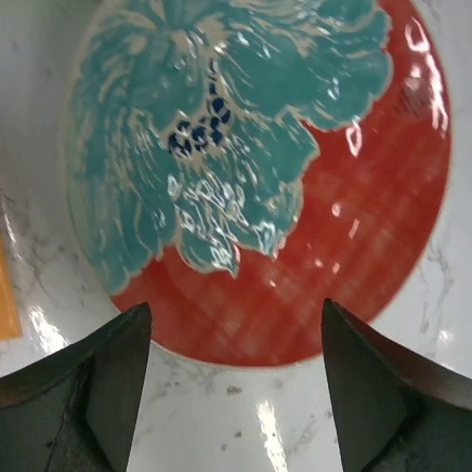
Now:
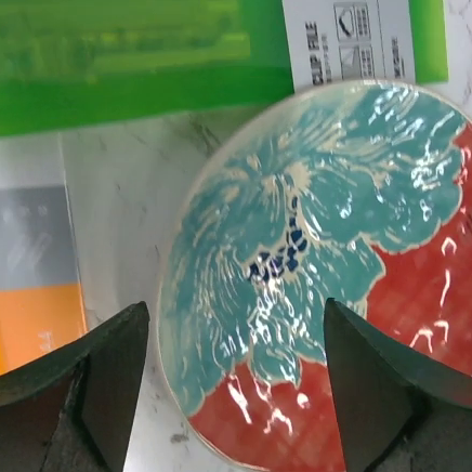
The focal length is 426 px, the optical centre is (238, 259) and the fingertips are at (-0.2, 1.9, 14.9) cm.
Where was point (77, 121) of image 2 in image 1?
out of view
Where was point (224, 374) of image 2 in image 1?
[151, 255]
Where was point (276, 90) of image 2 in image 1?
out of view
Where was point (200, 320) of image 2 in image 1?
[117, 192]
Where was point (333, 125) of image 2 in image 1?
out of view
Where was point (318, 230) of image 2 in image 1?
[242, 99]
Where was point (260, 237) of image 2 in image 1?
[177, 103]
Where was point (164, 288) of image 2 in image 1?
[67, 142]
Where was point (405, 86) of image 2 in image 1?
out of view
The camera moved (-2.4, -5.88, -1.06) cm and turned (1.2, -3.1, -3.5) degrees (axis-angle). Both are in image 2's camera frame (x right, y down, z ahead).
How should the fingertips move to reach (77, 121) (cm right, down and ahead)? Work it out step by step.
In image 1: out of view, so can't triangulate
Estimated depth ≈ 15.9 cm
Right of the camera = (x − centre x) × depth ÷ focal length = (77 − 238) × 15.9 ÷ 426 = -6.0 cm
Down from the camera = (y − centre y) × depth ÷ focal length = (121 − 259) × 15.9 ÷ 426 = -5.2 cm
From the fingertips = (right, down, depth) − fingertips = (-6.0, -5.2, 15.9) − (-0.2, 1.9, 14.9) = (-5.8, -7.1, 1.0) cm
Between the fingers? no
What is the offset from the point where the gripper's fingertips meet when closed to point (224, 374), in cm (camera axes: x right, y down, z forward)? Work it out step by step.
In image 1: (151, 255)
Lens distortion: small
With the camera's turn undone = (151, 255) rotated by (-1.2, 3.1, 3.5) degrees = (175, 259)
Disparity in y = 259 − 374 = -115 px
Pixels from centre = 259 − 259 = 0 px
Depth = (focal length × move down − pixels from centre × move ahead) ÷ disparity = (426 × (-5.88) − 0 × (-1.06)) ÷ (-115) = (-2504.88 − 0) ÷ (-115) = -2504.88 ÷ (-115) = 21.8 cm
Right of the camera = (x − centre x) × depth ÷ focal length = (224 − 238) × 21.8 ÷ 426 = -0.7 cm
Down from the camera = (y − centre y) × depth ÷ focal length = (374 − 259) × 21.8 ÷ 426 = 5.9 cm
From the fingertips = (right, down, depth) − fingertips = (-0.7, 5.9, 21.8) − (-0.2, 1.9, 14.9) = (-0.5, 4.0, 6.9) cm
Between the fingers? no
